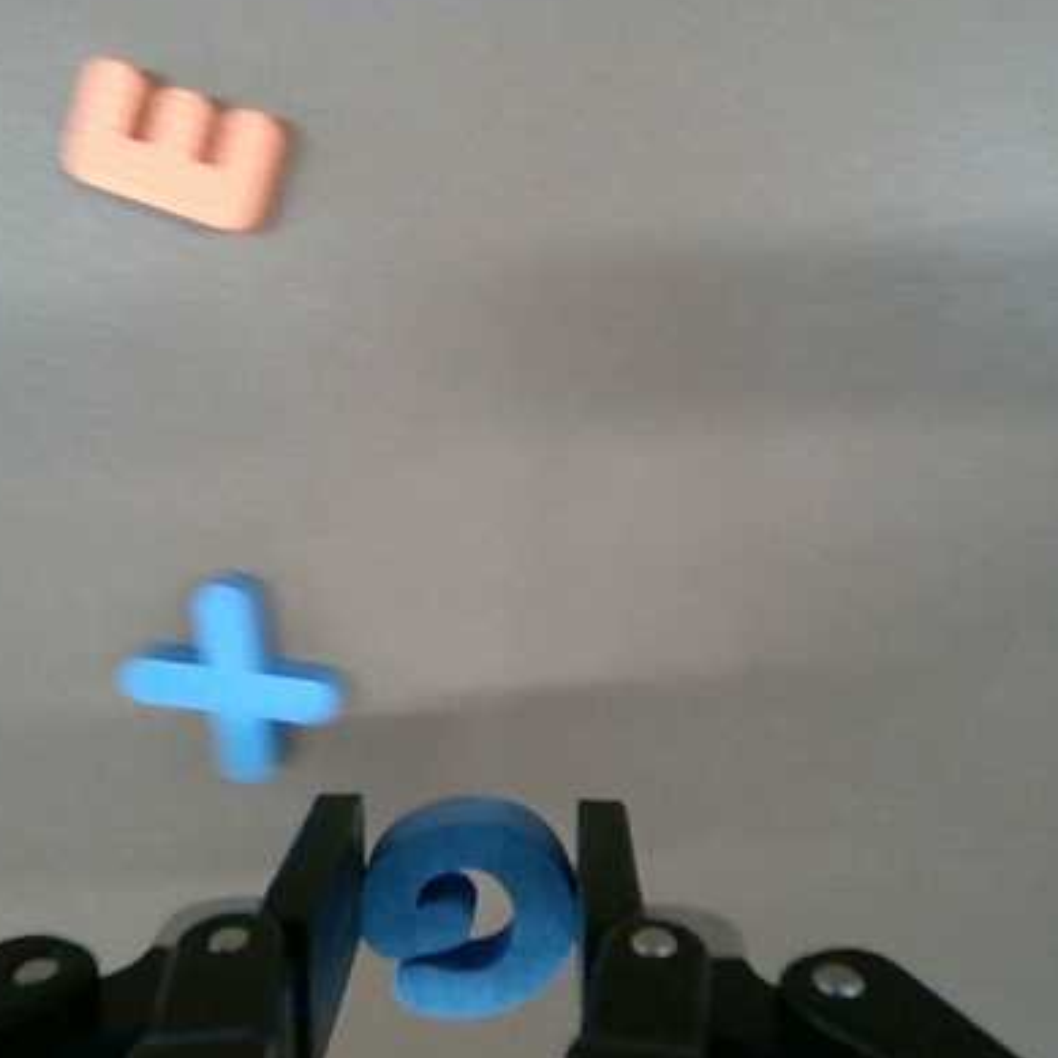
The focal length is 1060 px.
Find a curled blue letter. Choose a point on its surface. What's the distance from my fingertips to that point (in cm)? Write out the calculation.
Where the fingertips would meet: at (467, 888), depth ≈ 16.4 cm
Curled blue letter: at (420, 898), depth ≈ 14.8 cm
Forward = object depth - fingertip depth = 14.8 - 16.4 = -1.6 cm
Right of the fingertips ≈ -0.6 cm
Down from the fingertips ≈ -0.5 cm
Total distance = √(forward² + right² + down²) = √((-1.6)² + (-0.6)² + (-0.5)²) = 1.8 cm
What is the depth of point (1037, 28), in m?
0.18
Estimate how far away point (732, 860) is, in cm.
20.9
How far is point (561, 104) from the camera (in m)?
0.18
